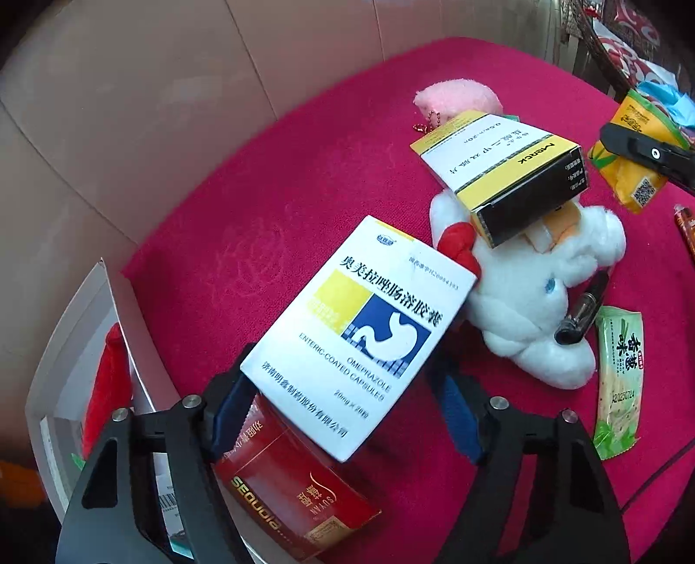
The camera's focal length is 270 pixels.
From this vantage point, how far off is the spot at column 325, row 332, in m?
0.085 m
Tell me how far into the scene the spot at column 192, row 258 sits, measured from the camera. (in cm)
18.1 cm
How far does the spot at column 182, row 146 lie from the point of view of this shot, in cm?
19.3 cm
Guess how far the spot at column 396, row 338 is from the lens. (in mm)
80 mm
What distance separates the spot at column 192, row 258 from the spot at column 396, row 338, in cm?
17.1 cm
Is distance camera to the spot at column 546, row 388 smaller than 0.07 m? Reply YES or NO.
NO
